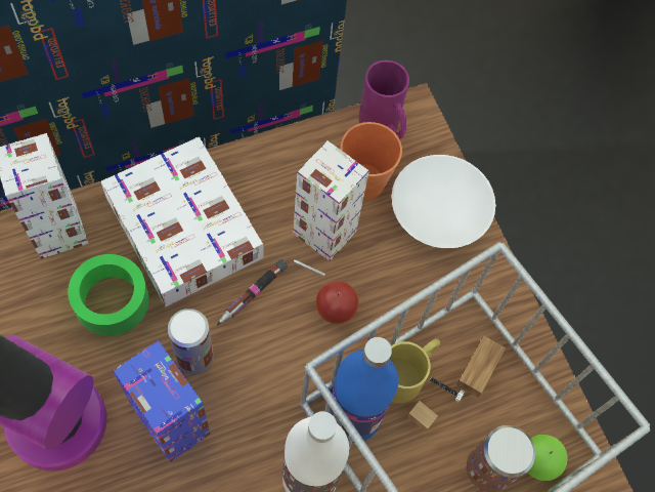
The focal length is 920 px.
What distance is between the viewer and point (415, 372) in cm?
132.2

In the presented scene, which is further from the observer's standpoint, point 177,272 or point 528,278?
point 177,272

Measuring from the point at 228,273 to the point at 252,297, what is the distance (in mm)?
53

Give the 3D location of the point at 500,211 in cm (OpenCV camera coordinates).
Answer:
(45.6, -9.0, 242.0)

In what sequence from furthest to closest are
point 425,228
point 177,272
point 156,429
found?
point 425,228
point 177,272
point 156,429

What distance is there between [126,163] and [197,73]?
1.050 ft

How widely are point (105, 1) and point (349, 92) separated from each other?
1059 mm

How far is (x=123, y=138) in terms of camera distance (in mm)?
1972

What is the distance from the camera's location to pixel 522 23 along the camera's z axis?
8.787 ft

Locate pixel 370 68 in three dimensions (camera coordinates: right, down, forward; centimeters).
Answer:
(6.6, -27.0, 140.0)

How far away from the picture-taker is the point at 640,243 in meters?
2.407

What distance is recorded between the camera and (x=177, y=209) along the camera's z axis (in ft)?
4.429

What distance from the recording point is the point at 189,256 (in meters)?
1.320

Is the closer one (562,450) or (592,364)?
(592,364)

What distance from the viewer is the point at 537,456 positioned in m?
1.234

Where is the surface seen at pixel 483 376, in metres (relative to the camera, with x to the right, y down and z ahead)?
(0.221, 0.185, 1.305)

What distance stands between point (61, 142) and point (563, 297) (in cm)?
127.0

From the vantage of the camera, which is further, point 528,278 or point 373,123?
point 373,123

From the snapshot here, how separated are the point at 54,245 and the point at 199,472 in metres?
0.390

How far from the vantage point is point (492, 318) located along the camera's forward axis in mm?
1354

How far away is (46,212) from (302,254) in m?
0.376

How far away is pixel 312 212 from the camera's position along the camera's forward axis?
129.4cm

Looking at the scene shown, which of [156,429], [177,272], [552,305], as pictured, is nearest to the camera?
[156,429]
